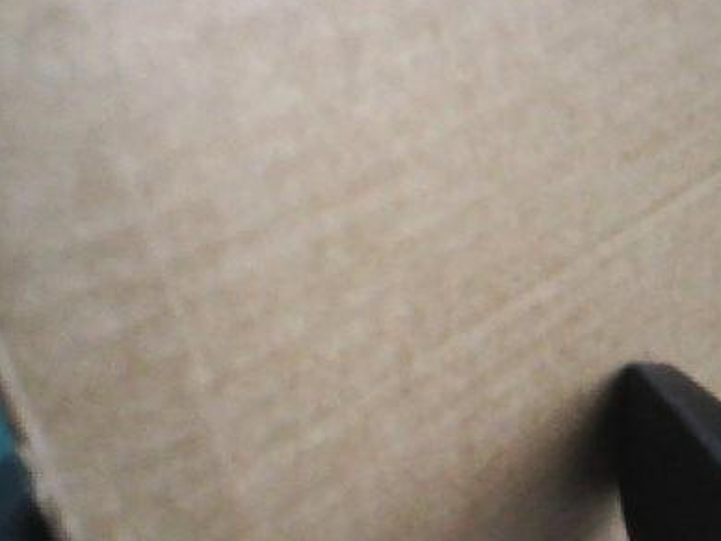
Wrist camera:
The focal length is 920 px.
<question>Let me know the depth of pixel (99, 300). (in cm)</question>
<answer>7.4 cm.</answer>
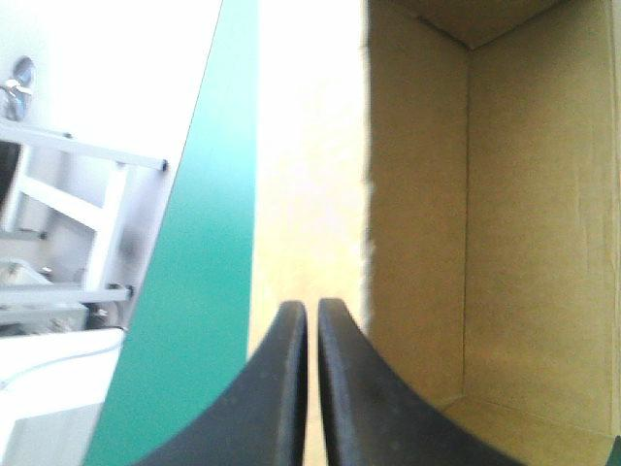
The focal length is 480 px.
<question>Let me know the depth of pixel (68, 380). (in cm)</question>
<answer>127.0 cm.</answer>
